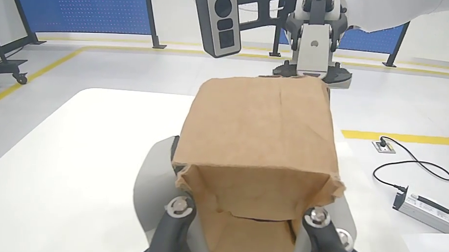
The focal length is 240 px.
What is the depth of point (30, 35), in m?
2.563
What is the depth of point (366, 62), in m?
2.879
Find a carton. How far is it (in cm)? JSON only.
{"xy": [259, 132], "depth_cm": 10.7}
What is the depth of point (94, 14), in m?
2.483
